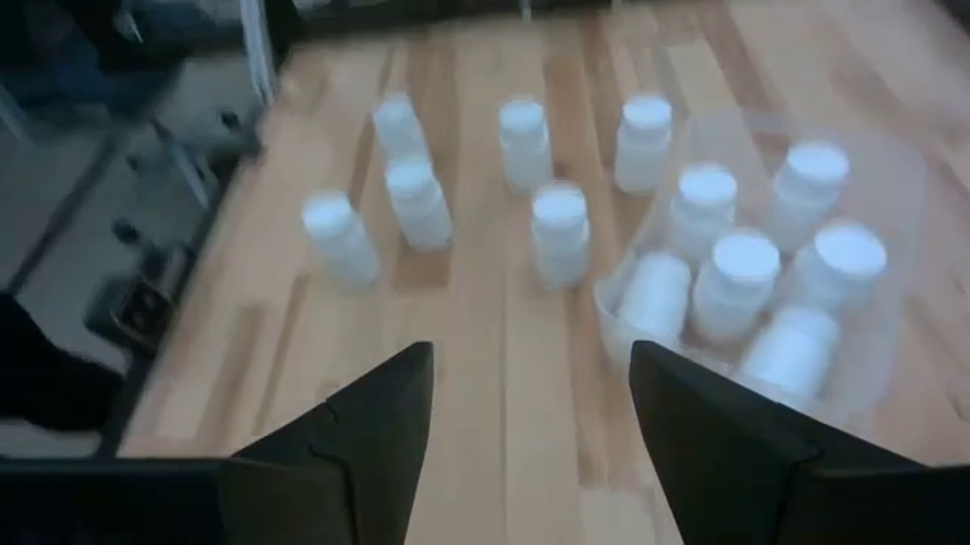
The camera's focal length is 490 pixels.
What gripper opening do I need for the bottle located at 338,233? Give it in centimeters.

Looks like 3.6 centimeters.

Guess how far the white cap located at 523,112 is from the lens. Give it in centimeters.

Roughly 38.3 centimeters from the viewpoint.

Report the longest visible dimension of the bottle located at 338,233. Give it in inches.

I'd say 3.1 inches.

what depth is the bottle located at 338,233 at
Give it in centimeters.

I'd estimate 34.8 centimeters.

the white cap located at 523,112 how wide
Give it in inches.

I'd say 1.4 inches.

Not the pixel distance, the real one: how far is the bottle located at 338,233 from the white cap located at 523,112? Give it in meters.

~0.169 meters

